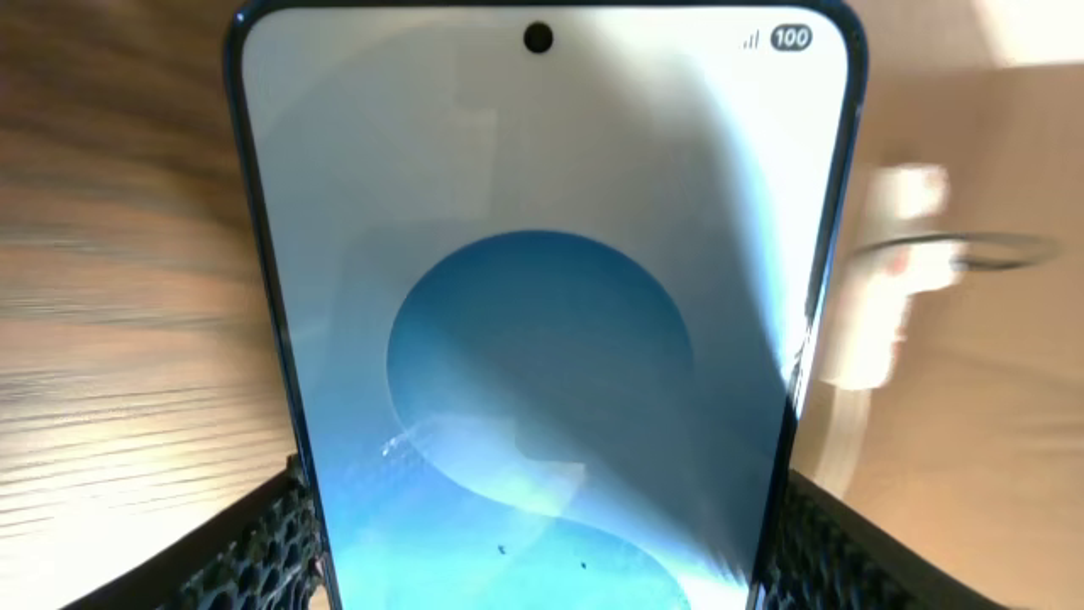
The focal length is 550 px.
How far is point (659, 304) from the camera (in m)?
0.072
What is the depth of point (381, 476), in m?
0.082
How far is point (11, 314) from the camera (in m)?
0.117
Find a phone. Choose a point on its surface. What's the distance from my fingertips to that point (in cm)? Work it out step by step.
Where the fingertips would meet: at (540, 500), depth ~ 9.5 cm
Phone: at (547, 175), depth ~ 6.7 cm
Forward = object depth - fingertip depth = 6.7 - 9.5 = -2.8 cm
Right of the fingertips ~ 0.1 cm
Down from the fingertips ~ -5.0 cm
Total distance = sqrt(forward**2 + right**2 + down**2) = sqrt((-2.8)**2 + 0.1**2 + (-5.0)**2) = 5.7 cm
